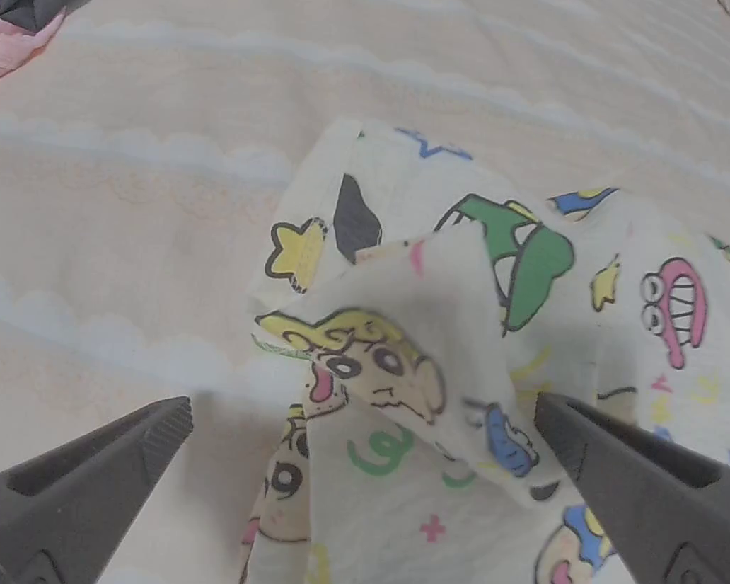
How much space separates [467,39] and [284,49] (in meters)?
0.11

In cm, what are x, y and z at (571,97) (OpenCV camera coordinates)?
(12.7, -11.2, 18.2)

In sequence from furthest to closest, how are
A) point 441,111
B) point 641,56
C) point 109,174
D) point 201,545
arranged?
point 641,56 → point 441,111 → point 109,174 → point 201,545

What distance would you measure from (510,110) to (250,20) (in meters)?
0.15

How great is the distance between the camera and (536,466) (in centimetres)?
10.1

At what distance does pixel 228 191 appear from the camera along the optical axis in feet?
0.42

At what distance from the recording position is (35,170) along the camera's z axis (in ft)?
0.39

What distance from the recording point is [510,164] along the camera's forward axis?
0.16 metres

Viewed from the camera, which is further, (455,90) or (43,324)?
(455,90)

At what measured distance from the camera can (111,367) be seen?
0.11 m

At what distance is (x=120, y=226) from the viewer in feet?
0.39

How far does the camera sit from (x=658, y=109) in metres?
0.20

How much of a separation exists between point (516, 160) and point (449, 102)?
44 millimetres

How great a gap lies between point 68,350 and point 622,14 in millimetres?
483

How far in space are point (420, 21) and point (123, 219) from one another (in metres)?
0.19

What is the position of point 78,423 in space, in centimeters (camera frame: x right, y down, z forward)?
(-9.1, 4.6, 9.9)

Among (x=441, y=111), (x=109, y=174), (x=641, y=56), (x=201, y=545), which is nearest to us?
(x=201, y=545)

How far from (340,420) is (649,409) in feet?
0.37

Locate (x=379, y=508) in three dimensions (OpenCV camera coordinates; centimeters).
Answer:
(0.4, 6.3, 10.1)

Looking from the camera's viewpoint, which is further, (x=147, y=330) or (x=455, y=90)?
(x=455, y=90)

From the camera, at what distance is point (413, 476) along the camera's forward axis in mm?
106

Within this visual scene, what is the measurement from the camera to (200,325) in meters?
0.12
